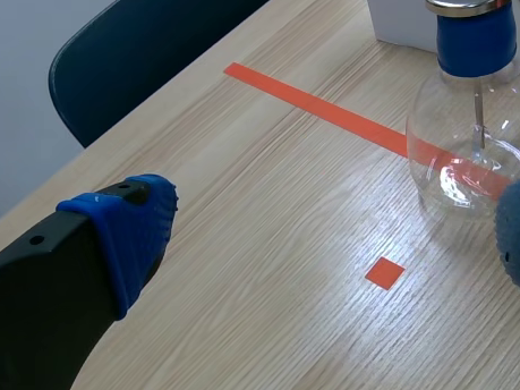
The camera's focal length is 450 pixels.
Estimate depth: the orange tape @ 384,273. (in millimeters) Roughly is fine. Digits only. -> 308
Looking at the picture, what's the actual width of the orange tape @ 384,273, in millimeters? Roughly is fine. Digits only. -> 19
